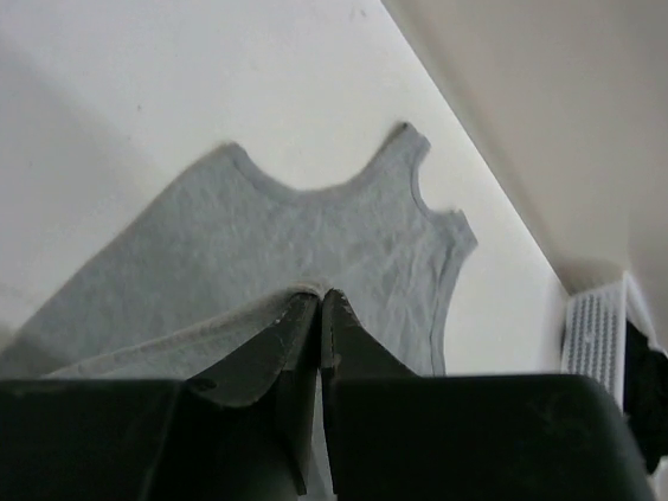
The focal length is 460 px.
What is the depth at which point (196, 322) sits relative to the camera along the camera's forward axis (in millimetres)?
323

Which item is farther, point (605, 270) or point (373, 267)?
point (605, 270)

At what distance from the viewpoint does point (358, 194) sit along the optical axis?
1.523 ft

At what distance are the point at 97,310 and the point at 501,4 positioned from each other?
0.522 m

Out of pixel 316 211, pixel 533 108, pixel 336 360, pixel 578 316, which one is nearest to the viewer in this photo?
pixel 336 360

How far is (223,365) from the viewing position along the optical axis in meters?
0.085

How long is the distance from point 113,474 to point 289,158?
388 millimetres

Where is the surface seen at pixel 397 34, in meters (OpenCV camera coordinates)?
(0.077, -0.261, 0.554)

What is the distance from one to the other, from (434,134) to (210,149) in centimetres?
33.2

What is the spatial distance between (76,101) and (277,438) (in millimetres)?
292

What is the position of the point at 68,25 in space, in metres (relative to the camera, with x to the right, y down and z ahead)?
(-0.167, -0.141, 0.286)

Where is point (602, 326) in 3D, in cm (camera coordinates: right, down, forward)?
(44.3, 12.5, 75.6)

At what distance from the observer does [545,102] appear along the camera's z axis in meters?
0.601

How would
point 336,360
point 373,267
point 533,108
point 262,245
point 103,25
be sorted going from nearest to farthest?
point 336,360 < point 103,25 < point 262,245 < point 373,267 < point 533,108

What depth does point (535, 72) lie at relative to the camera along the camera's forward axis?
0.572 m

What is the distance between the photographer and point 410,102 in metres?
0.555

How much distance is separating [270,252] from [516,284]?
467 mm

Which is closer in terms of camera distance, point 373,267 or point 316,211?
point 316,211

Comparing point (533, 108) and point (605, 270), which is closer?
point (533, 108)

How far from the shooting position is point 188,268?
1.066 ft

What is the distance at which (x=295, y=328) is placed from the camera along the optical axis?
0.106 meters

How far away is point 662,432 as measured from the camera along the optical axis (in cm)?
74.4

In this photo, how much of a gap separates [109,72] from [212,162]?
8.9 cm
